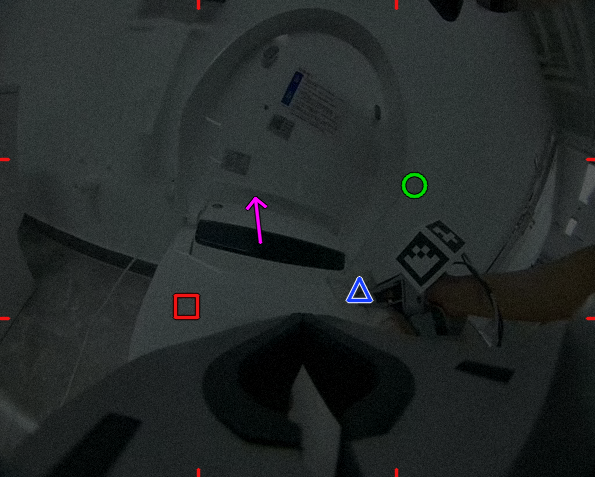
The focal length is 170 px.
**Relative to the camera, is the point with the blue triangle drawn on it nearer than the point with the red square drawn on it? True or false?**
False.

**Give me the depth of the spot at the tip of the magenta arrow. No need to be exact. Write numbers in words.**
Thirty-four centimetres.

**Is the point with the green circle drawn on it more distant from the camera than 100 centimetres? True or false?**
False.

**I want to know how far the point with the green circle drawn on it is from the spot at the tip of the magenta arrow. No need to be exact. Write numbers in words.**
Sixty-seven centimetres.

